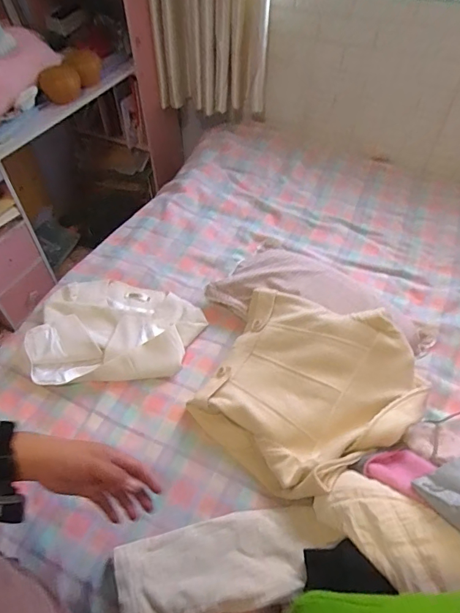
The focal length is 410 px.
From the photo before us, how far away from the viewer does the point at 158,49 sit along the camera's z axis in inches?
70.06

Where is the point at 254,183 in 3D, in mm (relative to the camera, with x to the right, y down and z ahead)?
(85, -443, 1557)

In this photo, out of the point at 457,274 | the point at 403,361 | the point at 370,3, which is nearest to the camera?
the point at 403,361

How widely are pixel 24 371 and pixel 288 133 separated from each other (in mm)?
1373

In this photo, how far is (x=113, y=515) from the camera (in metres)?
0.463

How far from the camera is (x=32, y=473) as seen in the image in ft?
1.372

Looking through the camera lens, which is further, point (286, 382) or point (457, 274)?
point (457, 274)

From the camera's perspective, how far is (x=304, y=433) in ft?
2.829

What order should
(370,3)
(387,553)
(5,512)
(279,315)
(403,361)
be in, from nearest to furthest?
1. (5,512)
2. (387,553)
3. (403,361)
4. (279,315)
5. (370,3)

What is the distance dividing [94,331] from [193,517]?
539 mm

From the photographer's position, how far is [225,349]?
1044mm

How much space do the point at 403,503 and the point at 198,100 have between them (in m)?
1.782

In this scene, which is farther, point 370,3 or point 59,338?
point 370,3

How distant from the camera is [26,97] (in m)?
1.417

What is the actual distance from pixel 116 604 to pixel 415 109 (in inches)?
69.06

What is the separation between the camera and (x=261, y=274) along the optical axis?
1142 millimetres

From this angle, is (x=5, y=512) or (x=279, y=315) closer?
(x=5, y=512)

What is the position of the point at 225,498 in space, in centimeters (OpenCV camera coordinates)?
(-0.9, 40.7, 82.2)

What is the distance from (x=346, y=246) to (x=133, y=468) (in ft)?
3.464

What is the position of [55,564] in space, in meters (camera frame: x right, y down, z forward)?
(-0.342, 0.508, 0.727)

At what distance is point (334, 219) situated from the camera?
55.79 inches

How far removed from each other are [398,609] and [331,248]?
42.44 inches

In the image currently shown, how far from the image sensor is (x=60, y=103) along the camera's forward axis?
1494 mm
